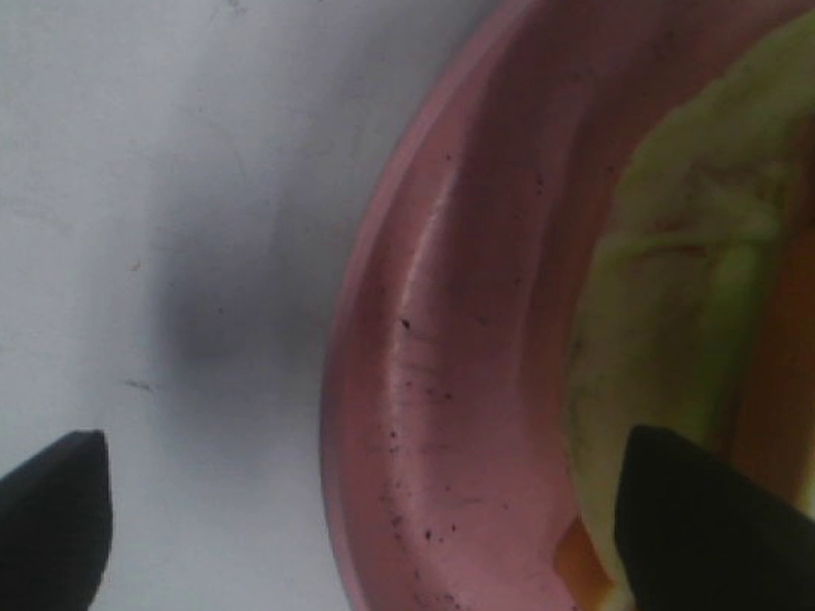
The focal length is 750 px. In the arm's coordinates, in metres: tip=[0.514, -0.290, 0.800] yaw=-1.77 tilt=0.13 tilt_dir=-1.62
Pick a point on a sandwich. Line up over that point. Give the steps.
Sandwich: pixel (683, 286)
Spot straight below the gripper: (337, 372)
Offset right in the picture ≈ 0.060 m
Offset up in the picture ≈ 0.025 m
Picture right, in the arm's axes = (cos(yaw), sin(yaw)) = (cos(-1.77), sin(-1.77)) = (-0.198, -0.980)
Picture up, in the arm's axes = (-sin(yaw), cos(yaw)) = (0.980, -0.198)
Move = offset right × picture right + offset up × picture up = 0.060 × (-0.198, -0.980) + 0.025 × (0.980, -0.198) = (0.013, -0.064) m
New position = tip + move = (0.514, -0.290) + (0.013, -0.064) = (0.527, -0.354) m
Length of the move = √(0.013² + (-0.064)²) = 0.065 m
Already lined up (within 0.02 m)? 0.065 ≥ 0.02, so no
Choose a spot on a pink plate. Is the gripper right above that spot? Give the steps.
Pink plate: pixel (442, 407)
Spot straight below the gripper: (337, 372)
Offset right in the picture ≈ 0.023 m
Offset up in the picture ≈ -0.010 m
Picture right, in the arm's axes = (cos(yaw), sin(yaw)) = (cos(-1.77), sin(-1.77)) = (-0.198, -0.980)
Picture up, in the arm's axes = (-sin(yaw), cos(yaw)) = (0.980, -0.198)
Move = offset right × picture right + offset up × picture up = 0.023 × (-0.198, -0.980) + (-0.010) × (0.980, -0.198) = (-0.014, -0.021) m
New position = tip + move = (0.514, -0.290) + (-0.014, -0.021) = (0.500, -0.311) m
Length of the move = √((-0.014)² + (-0.021)²) = 0.025 m
Lined up (within 0.02 m)? 0.025 ≥ 0.02, so no
